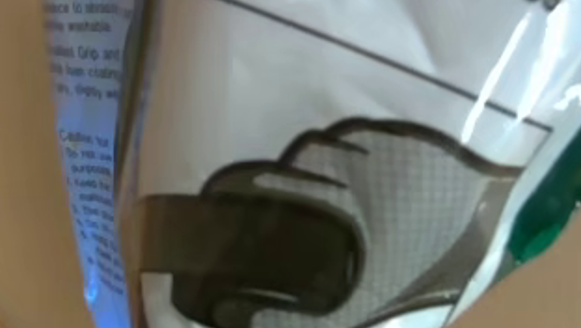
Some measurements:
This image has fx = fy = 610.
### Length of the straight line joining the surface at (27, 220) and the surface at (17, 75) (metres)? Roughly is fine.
roughly 0.07 m

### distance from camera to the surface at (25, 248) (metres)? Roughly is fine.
Maybe 0.27 m.

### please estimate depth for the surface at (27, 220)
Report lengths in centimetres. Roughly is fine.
That's 27 cm.

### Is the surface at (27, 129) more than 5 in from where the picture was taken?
yes

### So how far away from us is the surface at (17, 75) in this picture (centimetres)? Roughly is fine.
24 cm from the camera.

